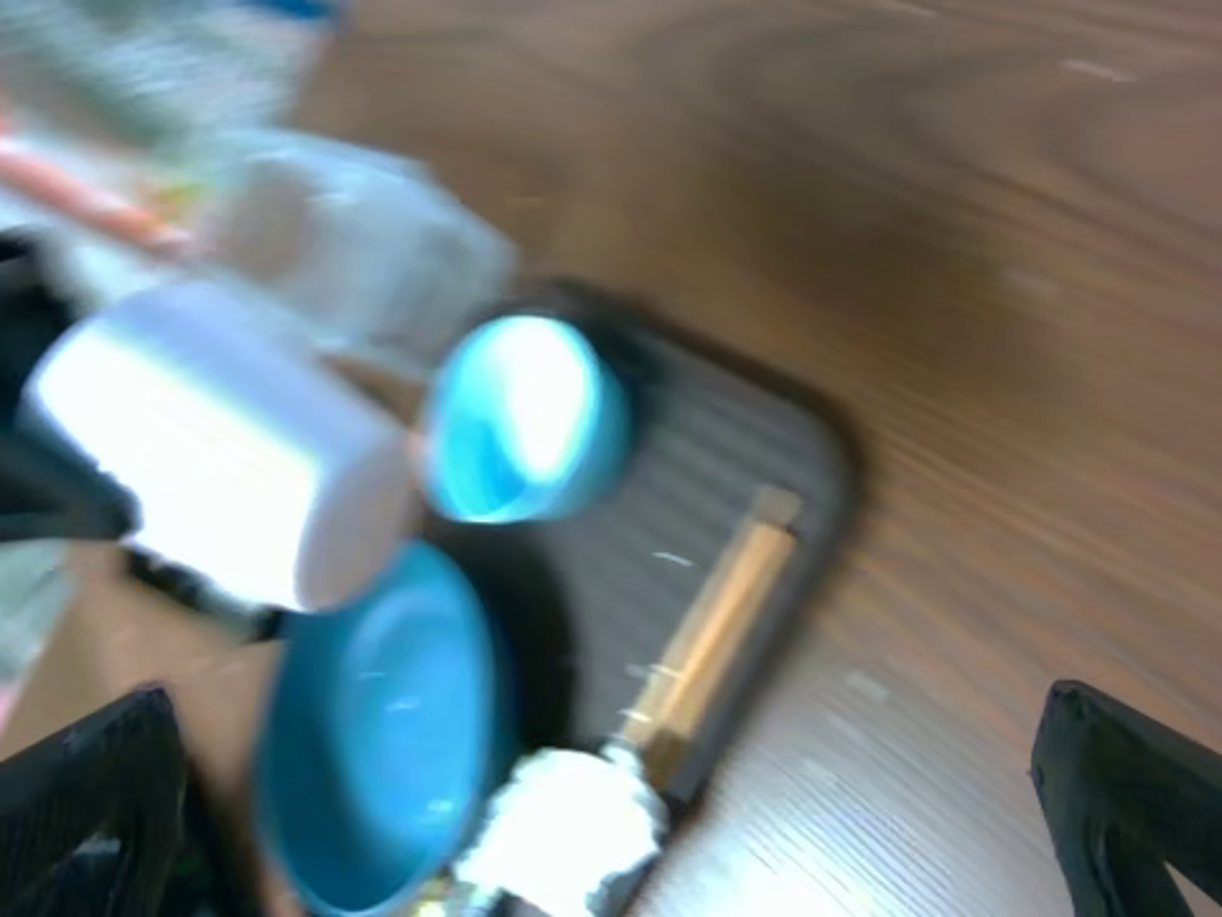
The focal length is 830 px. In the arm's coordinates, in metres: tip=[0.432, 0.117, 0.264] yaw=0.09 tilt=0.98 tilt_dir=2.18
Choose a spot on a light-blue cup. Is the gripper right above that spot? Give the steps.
Light-blue cup: pixel (525, 424)
Spot straight below the gripper: (1067, 776)
Gap right in the image ≈ -0.269 m
Gap up in the image ≈ 0.204 m
Image right, in the arm's axes = (cos(yaw), sin(yaw)) = (cos(0.09), sin(0.09)) = (0.996, 0.090)
Image up, in the arm's axes = (-sin(yaw), cos(yaw)) = (-0.090, 0.996)
Move = gap right * image right + gap up * image up = -0.269 * (0.996, 0.090) + 0.204 * (-0.090, 0.996) = (-0.286, 0.179) m
Target = tip + move = (0.432, 0.117) + (-0.286, 0.179) = (0.146, 0.296) m
Distance to move = sqrt((-0.286)^2 + 0.179^2) = 0.337 m
Lined up (within 0.02 m)? 0.337 >= 0.02, so no
